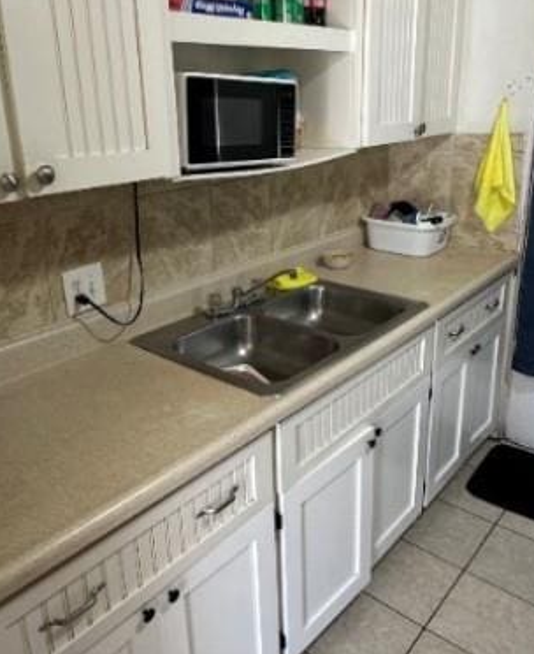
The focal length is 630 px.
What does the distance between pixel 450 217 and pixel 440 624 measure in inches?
56.2

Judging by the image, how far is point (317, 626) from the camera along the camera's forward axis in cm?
167

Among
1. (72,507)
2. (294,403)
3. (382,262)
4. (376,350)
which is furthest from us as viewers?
(382,262)

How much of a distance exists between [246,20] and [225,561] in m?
1.20

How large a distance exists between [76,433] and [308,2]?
1274 millimetres

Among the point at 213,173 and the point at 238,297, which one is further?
the point at 238,297

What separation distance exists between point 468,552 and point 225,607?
1.10 metres

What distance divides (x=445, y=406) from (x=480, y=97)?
1161 mm

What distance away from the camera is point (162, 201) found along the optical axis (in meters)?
1.70

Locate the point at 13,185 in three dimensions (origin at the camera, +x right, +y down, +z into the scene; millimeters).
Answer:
(-435, -241, 1067)

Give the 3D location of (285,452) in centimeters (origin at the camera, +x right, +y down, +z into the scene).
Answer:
(4, 28, 137)

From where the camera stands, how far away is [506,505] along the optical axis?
7.65ft

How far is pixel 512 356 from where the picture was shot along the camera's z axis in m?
2.56

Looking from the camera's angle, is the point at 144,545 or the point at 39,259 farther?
the point at 39,259

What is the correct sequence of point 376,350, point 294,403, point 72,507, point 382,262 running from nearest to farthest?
point 72,507
point 294,403
point 376,350
point 382,262

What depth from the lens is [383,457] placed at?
182 cm

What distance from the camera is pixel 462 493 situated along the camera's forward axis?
241 cm

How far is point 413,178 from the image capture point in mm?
2598

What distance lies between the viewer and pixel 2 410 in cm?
131

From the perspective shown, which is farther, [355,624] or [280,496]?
[355,624]

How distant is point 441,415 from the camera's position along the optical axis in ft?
6.98

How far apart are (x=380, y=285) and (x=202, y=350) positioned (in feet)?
2.12

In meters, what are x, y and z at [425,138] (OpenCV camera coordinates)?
(0.59, -0.71, 2.40)
